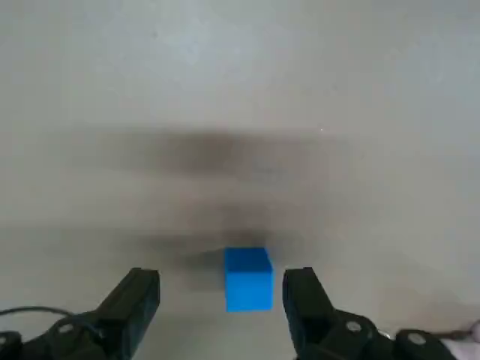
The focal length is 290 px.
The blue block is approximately 1.4 in in width.
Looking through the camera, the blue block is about 8.2 in away.
